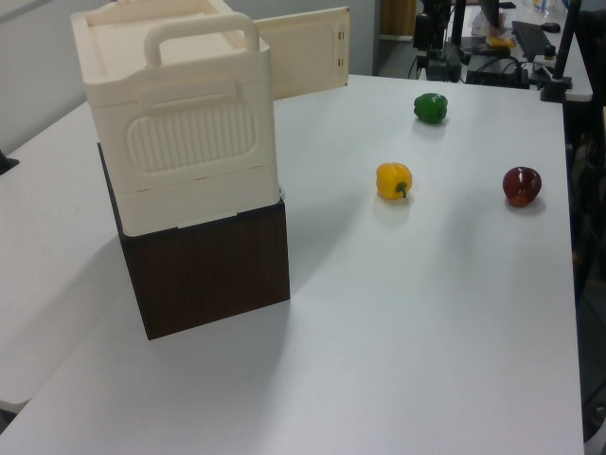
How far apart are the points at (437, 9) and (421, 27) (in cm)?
5.9
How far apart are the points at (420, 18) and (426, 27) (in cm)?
1.9
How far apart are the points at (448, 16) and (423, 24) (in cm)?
13.7
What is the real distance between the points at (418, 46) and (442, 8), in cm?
9.8
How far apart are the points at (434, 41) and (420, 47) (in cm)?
12.2
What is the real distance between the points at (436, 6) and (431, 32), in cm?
4.6
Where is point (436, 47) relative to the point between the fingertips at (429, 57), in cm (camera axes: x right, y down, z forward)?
2.0, -2.8, 2.8
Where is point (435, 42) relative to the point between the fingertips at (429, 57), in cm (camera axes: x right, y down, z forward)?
1.6, -3.7, 2.2
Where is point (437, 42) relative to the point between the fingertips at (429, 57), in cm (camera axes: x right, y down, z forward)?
2.1, -3.6, 2.0
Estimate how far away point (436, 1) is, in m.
1.03
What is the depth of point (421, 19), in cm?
103.4
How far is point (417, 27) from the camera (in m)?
1.04
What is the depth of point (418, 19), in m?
1.03
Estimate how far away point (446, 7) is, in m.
1.13
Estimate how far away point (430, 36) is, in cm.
106.9
